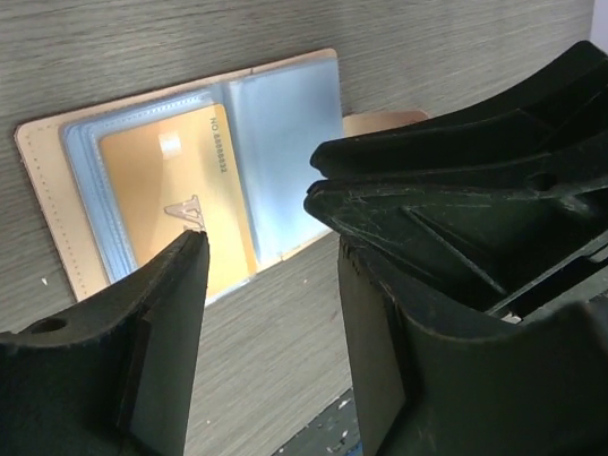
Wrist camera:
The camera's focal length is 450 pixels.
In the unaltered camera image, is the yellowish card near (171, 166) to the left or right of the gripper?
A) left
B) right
A
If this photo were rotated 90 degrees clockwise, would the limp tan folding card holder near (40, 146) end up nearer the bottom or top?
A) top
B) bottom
A
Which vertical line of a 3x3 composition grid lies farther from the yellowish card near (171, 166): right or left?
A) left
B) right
B
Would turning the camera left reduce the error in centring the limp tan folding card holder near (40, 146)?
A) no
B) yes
B
